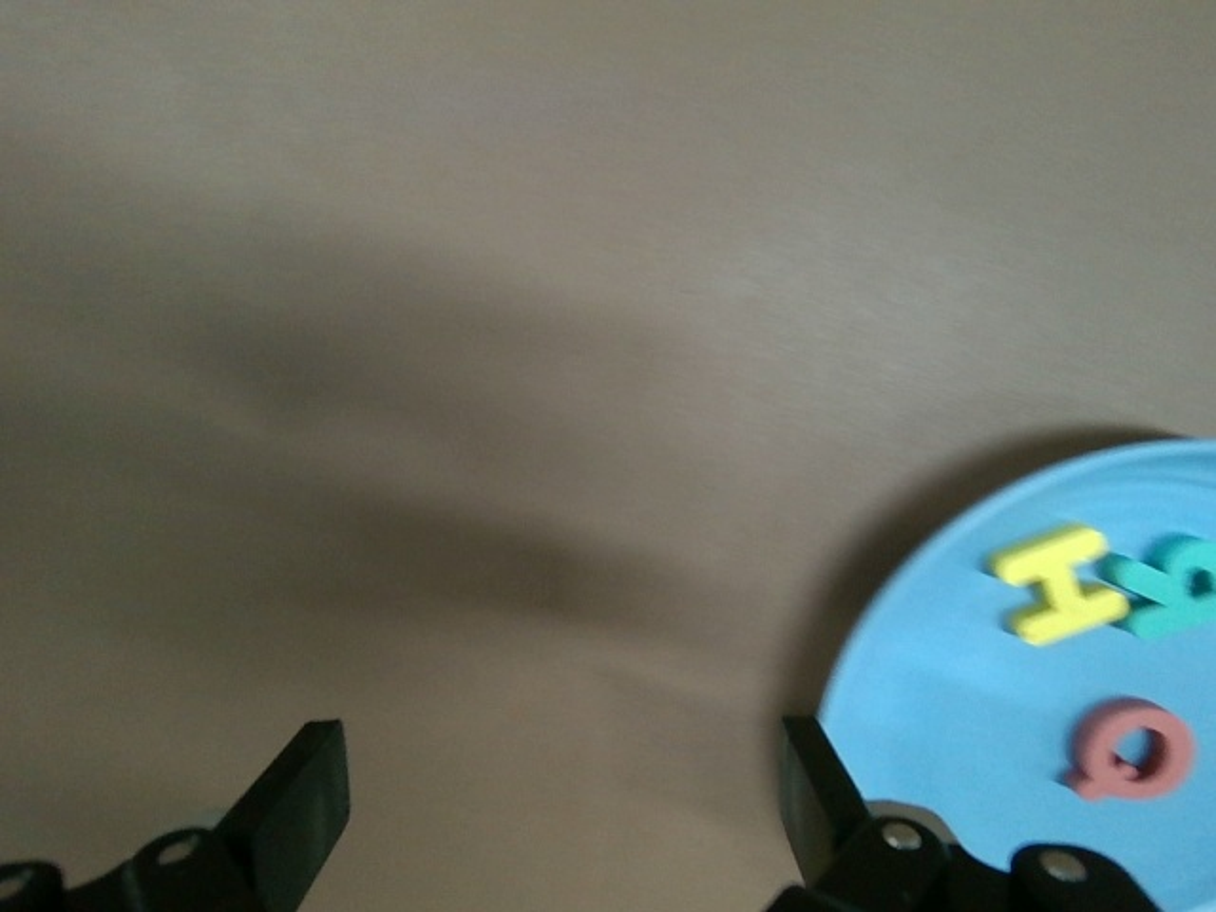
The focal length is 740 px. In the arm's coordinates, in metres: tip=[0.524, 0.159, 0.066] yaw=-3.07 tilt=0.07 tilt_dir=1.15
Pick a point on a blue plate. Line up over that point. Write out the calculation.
Blue plate: at (952, 717)
Going straight down, the gripper lands at: (583, 608)
Gap right in the picture ≈ 0.117 m
Gap up in the picture ≈ -0.035 m
Picture right, in the arm's axes = (cos(yaw), sin(yaw)) = (cos(-3.07), sin(-3.07)) = (-0.997, -0.072)
Picture up, in the arm's axes = (-sin(yaw), cos(yaw)) = (0.072, -0.997)
Move = gap right × picture right + gap up × picture up = 0.117 × (-0.997, -0.072) + (-0.035) × (0.072, -0.997) = (-0.119, 0.026) m
New position = tip + move = (0.524, 0.159) + (-0.119, 0.026) = (0.405, 0.185) m
Length of the move = √((-0.119)² + 0.026²) = 0.122 m
Lined up already (within 0.02 m)? 0.122 ≥ 0.02, so no
